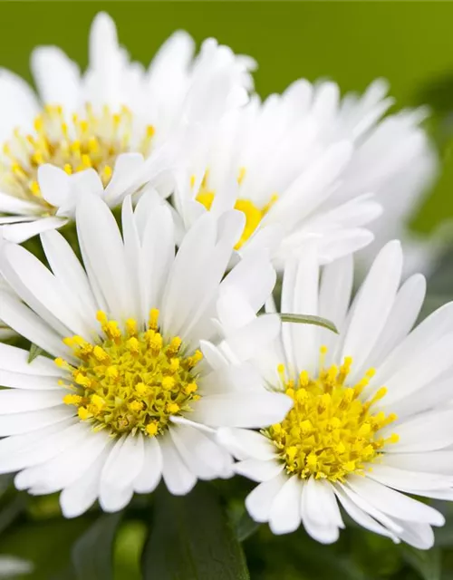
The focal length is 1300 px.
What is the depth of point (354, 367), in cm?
10.6
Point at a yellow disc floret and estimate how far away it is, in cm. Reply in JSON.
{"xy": [131, 378], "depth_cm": 10.3}
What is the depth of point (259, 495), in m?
0.09
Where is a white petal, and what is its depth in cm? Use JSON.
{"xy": [373, 305], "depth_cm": 10.2}
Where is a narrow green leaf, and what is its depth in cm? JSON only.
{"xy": [307, 320], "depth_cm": 9.4}
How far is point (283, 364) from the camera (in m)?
0.10
